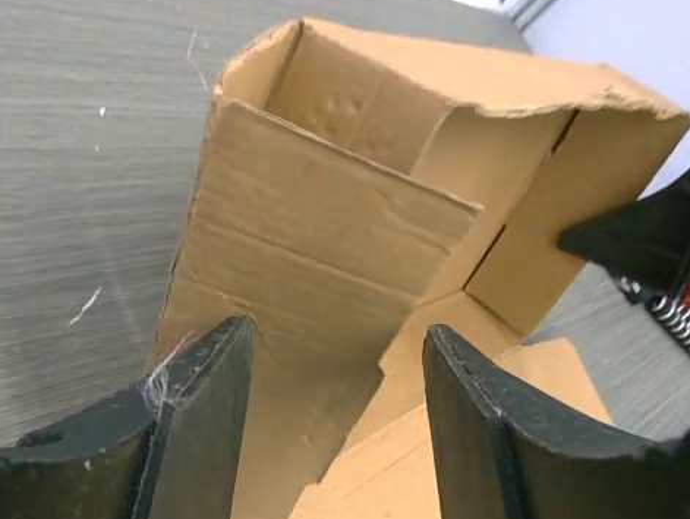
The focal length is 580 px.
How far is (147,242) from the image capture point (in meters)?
0.301

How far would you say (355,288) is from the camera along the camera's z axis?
14.1cm

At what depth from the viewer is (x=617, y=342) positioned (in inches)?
21.28

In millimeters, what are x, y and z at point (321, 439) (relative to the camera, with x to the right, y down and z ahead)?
(-7, 54, 173)

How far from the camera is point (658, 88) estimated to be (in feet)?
2.409

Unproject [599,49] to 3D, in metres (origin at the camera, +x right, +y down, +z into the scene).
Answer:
(0.348, -0.287, 0.781)

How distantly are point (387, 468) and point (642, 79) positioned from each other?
664 mm

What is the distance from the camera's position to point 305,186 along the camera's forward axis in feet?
0.416

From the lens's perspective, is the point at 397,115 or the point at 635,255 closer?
the point at 397,115

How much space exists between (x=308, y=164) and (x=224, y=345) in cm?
4.3

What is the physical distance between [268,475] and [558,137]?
275 millimetres

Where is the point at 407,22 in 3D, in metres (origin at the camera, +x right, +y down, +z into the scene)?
(0.067, -0.253, 0.612)

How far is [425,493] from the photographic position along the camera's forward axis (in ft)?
1.067

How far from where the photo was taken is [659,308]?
59.8cm

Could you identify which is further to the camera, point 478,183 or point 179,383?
point 478,183

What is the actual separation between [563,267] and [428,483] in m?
0.167

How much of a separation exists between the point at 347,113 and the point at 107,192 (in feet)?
0.630

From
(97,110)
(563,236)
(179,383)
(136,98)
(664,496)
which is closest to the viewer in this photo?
(664,496)

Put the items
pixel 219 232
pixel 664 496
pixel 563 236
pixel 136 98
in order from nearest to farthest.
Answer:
pixel 664 496, pixel 219 232, pixel 136 98, pixel 563 236

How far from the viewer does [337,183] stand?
126 mm

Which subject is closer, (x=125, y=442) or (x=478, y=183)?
(x=125, y=442)

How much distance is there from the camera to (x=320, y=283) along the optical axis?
14.1 centimetres

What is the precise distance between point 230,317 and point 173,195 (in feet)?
0.658
